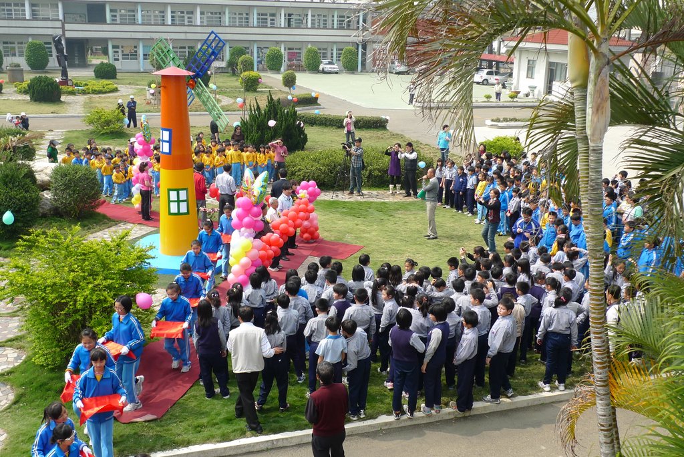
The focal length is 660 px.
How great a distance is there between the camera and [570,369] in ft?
31.2

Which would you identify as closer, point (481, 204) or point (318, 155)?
point (481, 204)

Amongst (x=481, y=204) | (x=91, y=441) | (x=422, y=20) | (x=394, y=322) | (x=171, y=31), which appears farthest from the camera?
(x=171, y=31)

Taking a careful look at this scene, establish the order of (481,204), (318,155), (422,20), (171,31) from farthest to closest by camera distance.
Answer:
1. (171,31)
2. (318,155)
3. (481,204)
4. (422,20)

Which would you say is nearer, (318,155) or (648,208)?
(648,208)

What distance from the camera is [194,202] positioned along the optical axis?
43.3 feet

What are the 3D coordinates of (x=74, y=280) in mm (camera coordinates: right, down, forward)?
(-3577, 701, 8773)

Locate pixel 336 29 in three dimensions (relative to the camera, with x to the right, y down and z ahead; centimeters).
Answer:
(-57, -2008, 6606)

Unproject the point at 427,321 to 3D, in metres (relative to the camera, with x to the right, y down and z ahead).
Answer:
(1.07, 1.16, 8.26)

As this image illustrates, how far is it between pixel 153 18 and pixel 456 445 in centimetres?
6140

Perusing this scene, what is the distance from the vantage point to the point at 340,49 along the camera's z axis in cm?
6712

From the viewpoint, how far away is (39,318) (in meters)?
8.77

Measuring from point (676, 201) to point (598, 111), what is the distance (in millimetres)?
1288

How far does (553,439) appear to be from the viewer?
309 inches

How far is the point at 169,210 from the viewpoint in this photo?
13.0 meters

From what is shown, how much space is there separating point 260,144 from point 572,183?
17.5 m

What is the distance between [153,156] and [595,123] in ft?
49.3

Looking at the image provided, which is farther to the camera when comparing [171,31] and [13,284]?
[171,31]

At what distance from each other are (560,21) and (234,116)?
31958mm

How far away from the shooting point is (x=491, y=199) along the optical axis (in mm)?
13711

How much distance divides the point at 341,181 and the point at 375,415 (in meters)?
12.5

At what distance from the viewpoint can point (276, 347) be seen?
7.85m

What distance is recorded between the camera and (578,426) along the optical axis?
26.7 feet
